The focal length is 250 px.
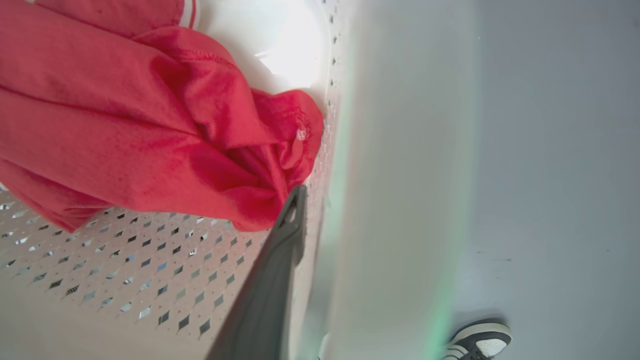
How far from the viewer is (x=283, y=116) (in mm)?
168

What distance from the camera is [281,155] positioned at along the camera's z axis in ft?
0.561

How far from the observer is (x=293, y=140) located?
0.555 ft
